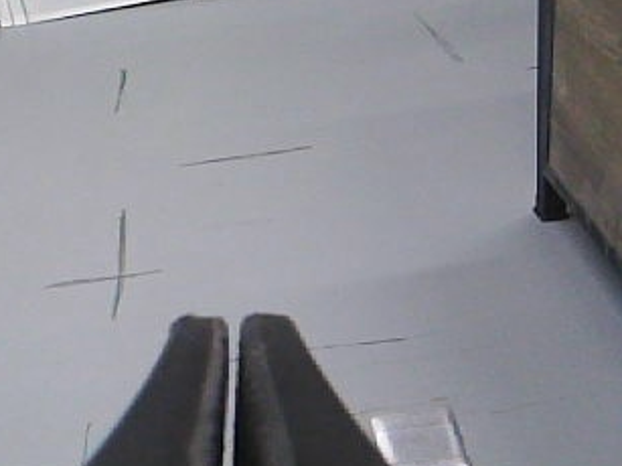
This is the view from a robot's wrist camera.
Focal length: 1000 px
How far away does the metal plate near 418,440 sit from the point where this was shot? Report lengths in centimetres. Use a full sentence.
The metal plate near 418,440 sits 145.3 cm from the camera.
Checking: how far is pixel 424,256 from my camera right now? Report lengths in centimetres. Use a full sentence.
Along the camera's viewing axis, pixel 424,256 is 183.2 cm out.
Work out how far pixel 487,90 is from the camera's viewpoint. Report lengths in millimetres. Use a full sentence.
The distance from the camera to pixel 487,90 is 2393 mm.
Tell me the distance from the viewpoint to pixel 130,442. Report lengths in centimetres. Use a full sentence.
Pixel 130,442 has a depth from the camera of 8.8 cm.
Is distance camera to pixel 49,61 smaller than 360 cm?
Yep
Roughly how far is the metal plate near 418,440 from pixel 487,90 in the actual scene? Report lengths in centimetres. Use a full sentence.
The segment joining the metal plate near 418,440 and pixel 487,90 has a length of 116.1 cm.
